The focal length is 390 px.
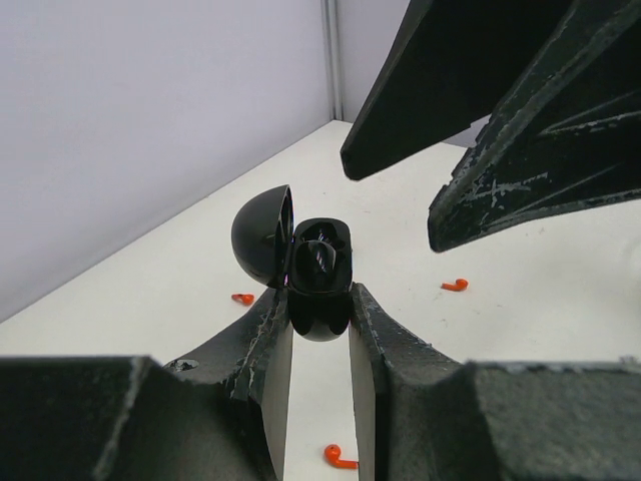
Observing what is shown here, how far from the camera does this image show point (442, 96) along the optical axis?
146mm

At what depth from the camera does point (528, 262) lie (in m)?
0.527

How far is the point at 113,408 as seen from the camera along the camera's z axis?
32mm

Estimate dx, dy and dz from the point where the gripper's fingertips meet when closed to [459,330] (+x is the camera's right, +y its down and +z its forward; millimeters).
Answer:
(160, 81, 304)

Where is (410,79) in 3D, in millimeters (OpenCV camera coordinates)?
(31, -58, 138)

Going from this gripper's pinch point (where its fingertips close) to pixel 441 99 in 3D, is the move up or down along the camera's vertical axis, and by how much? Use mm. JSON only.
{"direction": "up", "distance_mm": 72}

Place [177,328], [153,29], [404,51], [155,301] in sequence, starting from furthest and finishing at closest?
[153,29] → [155,301] → [177,328] → [404,51]

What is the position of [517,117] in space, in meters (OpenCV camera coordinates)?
(0.046, -0.030, 0.091)

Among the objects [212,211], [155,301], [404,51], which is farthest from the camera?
[212,211]

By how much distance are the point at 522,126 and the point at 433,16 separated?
62 millimetres

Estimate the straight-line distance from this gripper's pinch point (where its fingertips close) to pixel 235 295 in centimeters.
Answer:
39.4

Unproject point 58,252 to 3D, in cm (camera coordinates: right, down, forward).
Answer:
(-39.4, 1.1, 58.3)

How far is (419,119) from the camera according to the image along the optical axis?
14.7 cm

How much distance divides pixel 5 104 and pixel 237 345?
572 mm

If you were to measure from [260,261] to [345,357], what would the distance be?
34.8 centimetres

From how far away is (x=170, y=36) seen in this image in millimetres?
607

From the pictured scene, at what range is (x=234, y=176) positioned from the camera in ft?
2.633

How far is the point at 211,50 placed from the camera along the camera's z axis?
0.670 metres

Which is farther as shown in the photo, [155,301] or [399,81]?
[155,301]

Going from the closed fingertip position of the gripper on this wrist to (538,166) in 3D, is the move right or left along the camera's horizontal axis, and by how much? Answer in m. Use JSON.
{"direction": "right", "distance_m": 0.056}

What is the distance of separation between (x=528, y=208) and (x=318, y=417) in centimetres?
34.1

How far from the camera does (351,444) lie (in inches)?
14.42

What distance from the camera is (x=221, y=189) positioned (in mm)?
754

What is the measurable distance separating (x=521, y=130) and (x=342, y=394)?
0.364m

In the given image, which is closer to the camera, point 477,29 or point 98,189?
point 477,29

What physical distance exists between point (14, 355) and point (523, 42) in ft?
2.008
